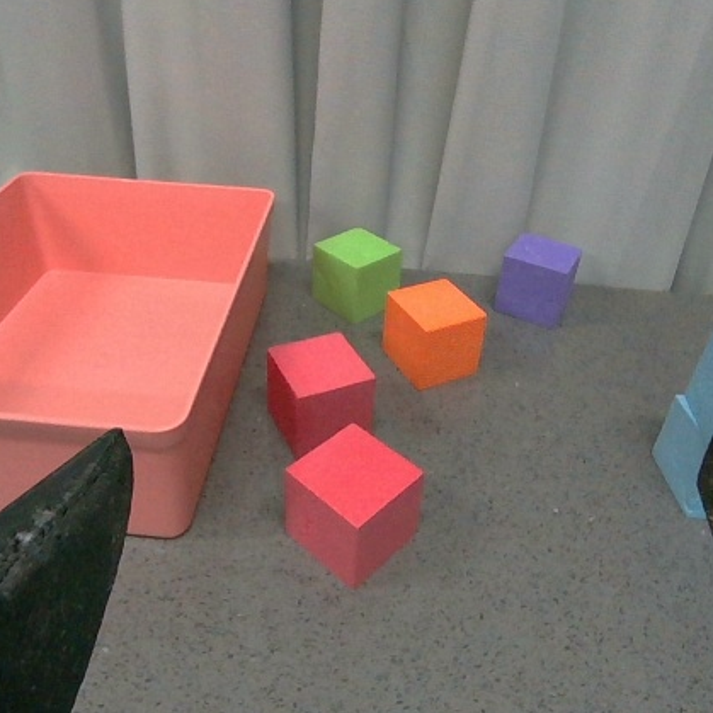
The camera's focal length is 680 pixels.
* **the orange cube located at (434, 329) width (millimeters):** 92
